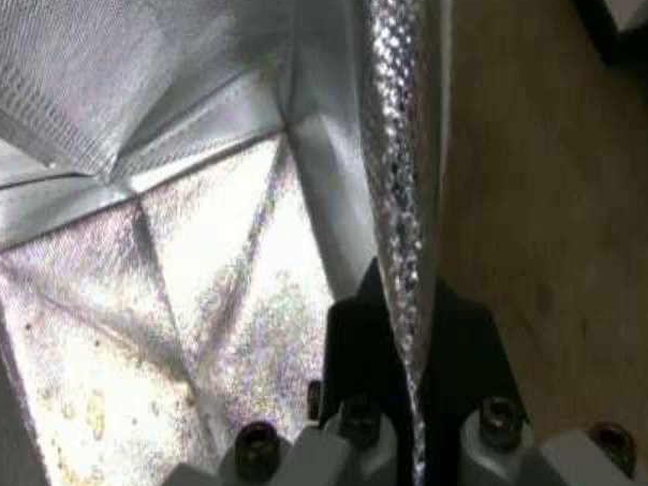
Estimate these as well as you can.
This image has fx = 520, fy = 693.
1. So which is further, the spot at (x=641, y=17) or the spot at (x=580, y=320)? Tell me briefly.
The spot at (x=641, y=17) is the more distant one.
2. Report the depth value at the spot at (x=571, y=302). A rough figure will do. Tell me briefly.
About 78 centimeters.
3. the spot at (x=595, y=81) or the spot at (x=544, y=277) nearer to camera
Tell me briefly.
That would be the spot at (x=544, y=277).
4. What's the camera's distance to the spot at (x=590, y=295)? A rough figure will do. Tell me briefly.
I'd estimate 79 centimeters.
5. In this picture, how far from the camera is the spot at (x=454, y=183)? A rough figure will do. Tell me briefly.
Roughly 81 centimeters.
6. how far is it the spot at (x=590, y=295) to the spot at (x=641, y=17)
A rough figure will do. Tell me briefly.
I'd say 41 centimeters.
7. Taking depth into account, what's the distance between the spot at (x=571, y=302) and the spot at (x=595, y=81)? A rough figure will do. Tell me briefly.
35 centimeters or so.
